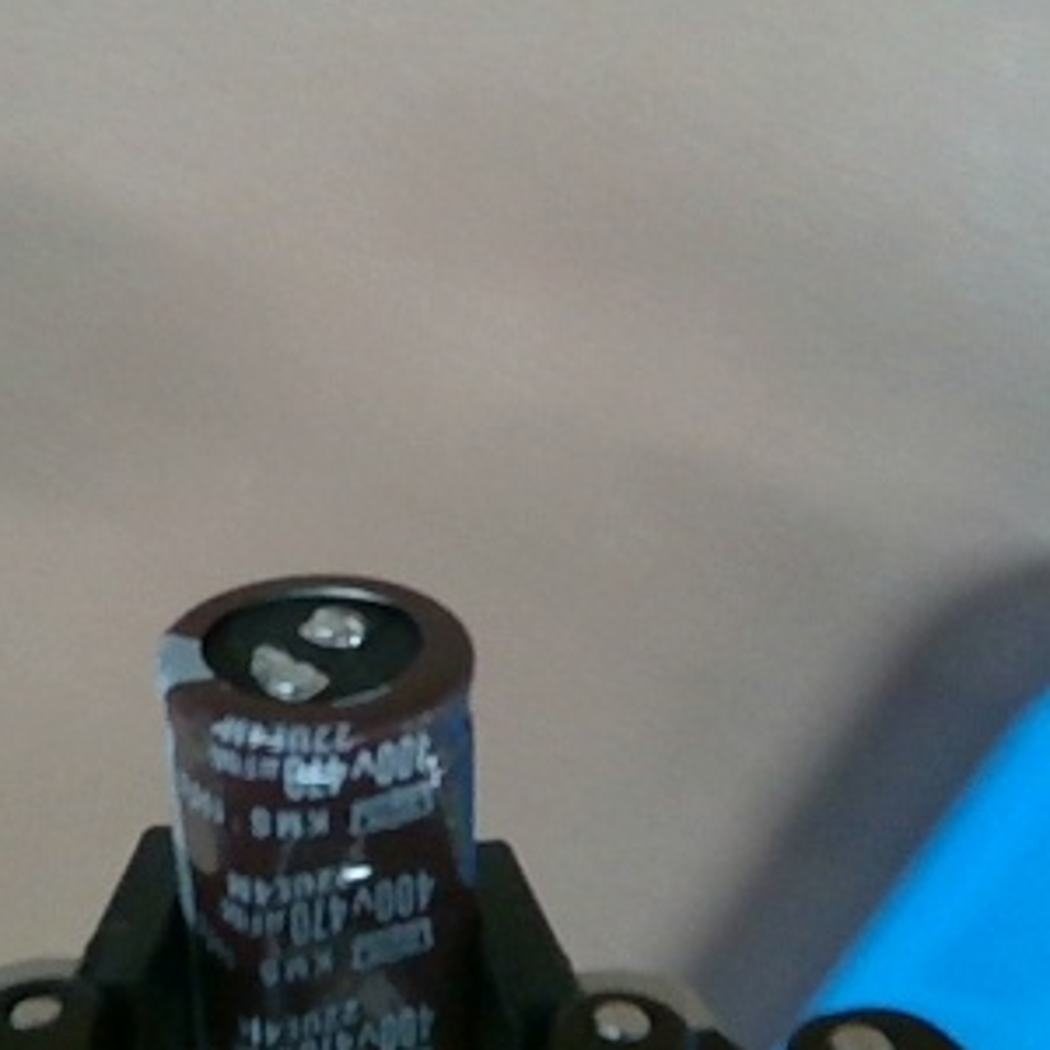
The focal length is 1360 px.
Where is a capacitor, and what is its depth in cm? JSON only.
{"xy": [316, 691], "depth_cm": 12.2}
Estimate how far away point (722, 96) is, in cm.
25.3
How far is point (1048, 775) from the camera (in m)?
0.262
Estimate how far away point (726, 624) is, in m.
0.289
